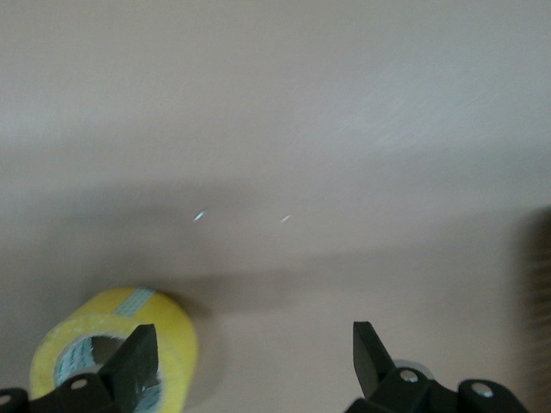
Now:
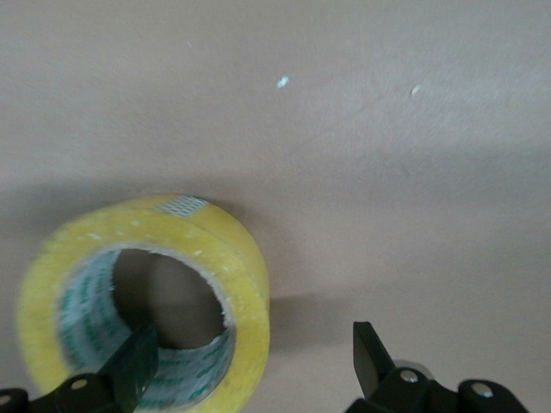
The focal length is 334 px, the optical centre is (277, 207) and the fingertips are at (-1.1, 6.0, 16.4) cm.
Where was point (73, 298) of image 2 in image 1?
[65, 364]
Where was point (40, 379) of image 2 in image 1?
out of view
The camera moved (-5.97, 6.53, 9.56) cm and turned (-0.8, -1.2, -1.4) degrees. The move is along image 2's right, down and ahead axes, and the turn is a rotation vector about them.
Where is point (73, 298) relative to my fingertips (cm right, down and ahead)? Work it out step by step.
Match in image 1: (65, 364)
Lens distortion: small
With the camera's turn undone = (65, 364) rotated by (0.8, 1.2, 1.4) degrees = (72, 351)
Parallax in y = 351 - 298 = 53 px
Pixels from centre = 351 - 207 = 144 px
Depth = (focal length × move down - pixels from centre × move ahead) / parallax = (334 × 6.53 - 144 × 9.56) / 53 = (2181.02 - 1376.64) / 53 = 804.38 / 53 = 15.2 cm
Right of the camera = (x - centre x) × depth / focal length = (73 - 277) × 15.2 / 334 = -9.3 cm
Down from the camera = (y - centre y) × depth / focal length = (298 - 207) × 15.2 / 334 = 4.1 cm
From the fingertips = (right, down, depth) - fingertips = (-9.3, 4.1, 15.2) - (-1.1, 6.0, 16.4) = (-8.2, -1.9, -1.2) cm
Between the fingers? no
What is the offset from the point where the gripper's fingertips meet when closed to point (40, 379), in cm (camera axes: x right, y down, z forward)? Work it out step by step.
Match in image 1: out of view, so can't triangulate
Depth ≈ 14.6 cm
Right of the camera ≈ -10.5 cm
Down from the camera ≈ 7.6 cm
From the fingertips = (right, down, depth) - fingertips = (-10.5, 7.6, 14.6) - (-1.1, 6.0, 16.4) = (-9.4, 1.6, -1.8) cm
Between the fingers? no
